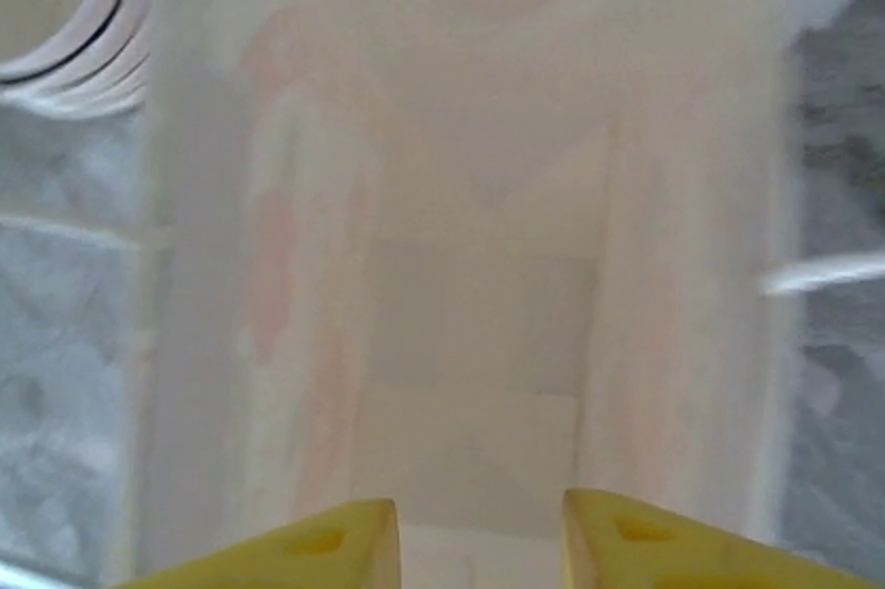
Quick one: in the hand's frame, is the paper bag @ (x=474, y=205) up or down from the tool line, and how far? Down 8.9 cm.
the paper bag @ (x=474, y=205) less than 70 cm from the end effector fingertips Yes.
